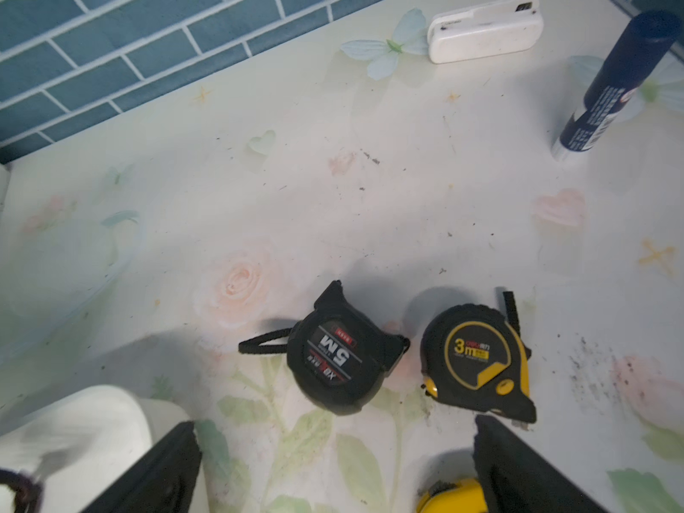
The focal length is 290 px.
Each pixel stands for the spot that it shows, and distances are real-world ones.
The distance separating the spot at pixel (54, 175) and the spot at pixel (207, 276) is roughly 30.9 centimeters.
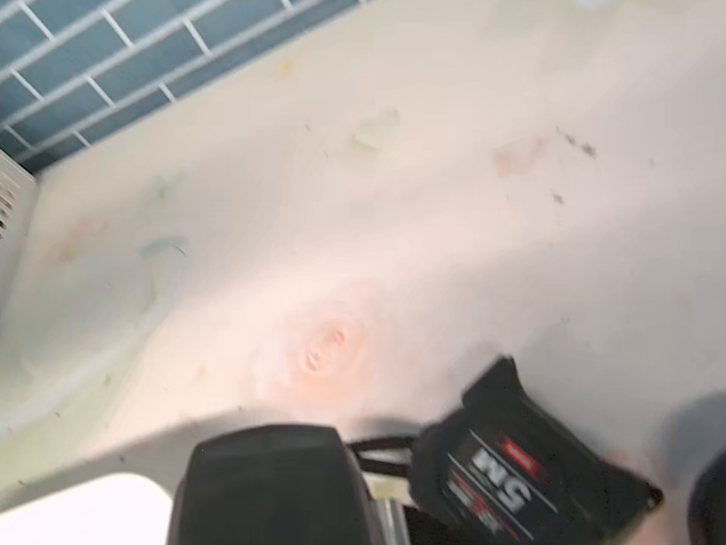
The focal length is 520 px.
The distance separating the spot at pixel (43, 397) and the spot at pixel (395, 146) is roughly 31.7 centimeters.
